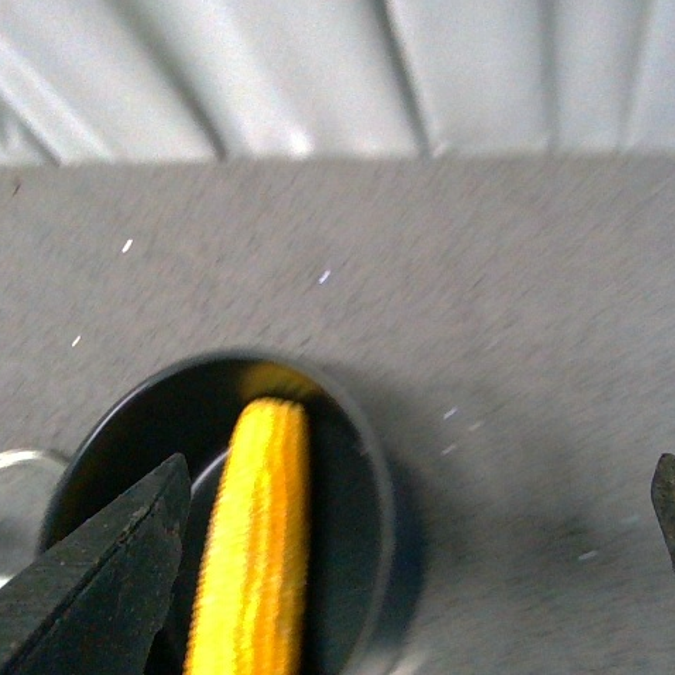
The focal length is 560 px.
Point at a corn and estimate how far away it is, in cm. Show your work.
Pixel: (254, 547)
Endpoints: (208, 534), (308, 543)
Size in the image = sqrt((308 - 208)^2 + (543 - 534)^2) = 100 px
Actual size ≈ 5.3 cm
Depth = focal length * actual size / size in the image = 560 * 5.3 / 100 = 29.7 cm
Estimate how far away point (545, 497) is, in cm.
29.5
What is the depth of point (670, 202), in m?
0.363
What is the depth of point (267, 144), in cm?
46.3
